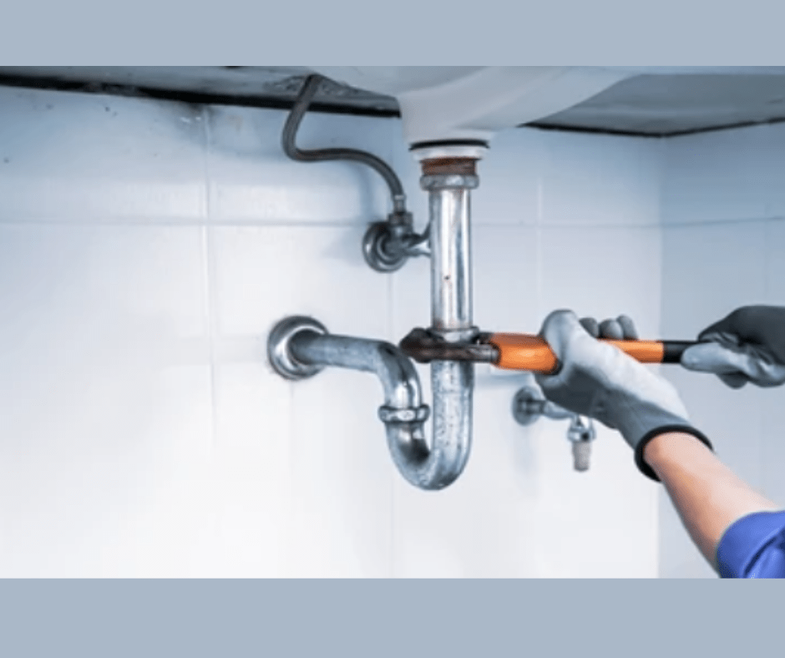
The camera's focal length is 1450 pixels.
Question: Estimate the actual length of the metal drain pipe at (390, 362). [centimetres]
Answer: About 26.8 centimetres.

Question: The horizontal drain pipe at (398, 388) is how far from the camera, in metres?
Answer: About 1.167 metres.

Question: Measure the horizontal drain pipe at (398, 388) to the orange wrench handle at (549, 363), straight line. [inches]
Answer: About 4.8 inches.

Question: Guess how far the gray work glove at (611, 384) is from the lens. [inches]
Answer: About 44.5 inches.

